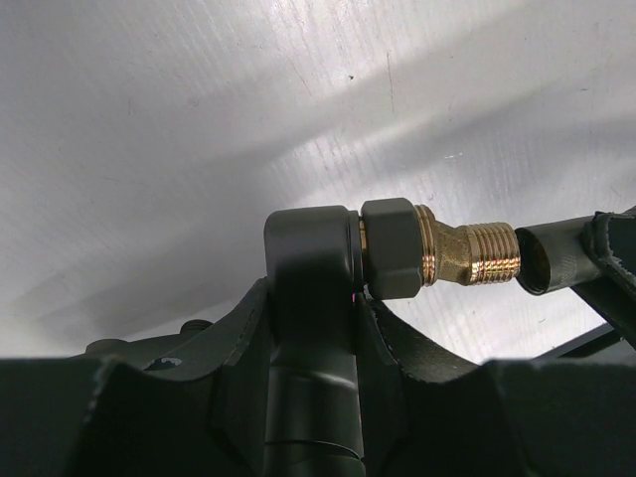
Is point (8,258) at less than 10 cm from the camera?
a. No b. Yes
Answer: a
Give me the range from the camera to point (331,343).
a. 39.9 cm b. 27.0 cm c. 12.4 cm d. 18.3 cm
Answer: c
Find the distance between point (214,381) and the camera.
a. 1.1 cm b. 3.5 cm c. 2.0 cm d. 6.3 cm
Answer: d
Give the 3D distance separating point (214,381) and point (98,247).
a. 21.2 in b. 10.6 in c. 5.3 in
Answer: c
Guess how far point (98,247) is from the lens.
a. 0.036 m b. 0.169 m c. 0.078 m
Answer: b
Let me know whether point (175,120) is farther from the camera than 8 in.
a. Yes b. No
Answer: b
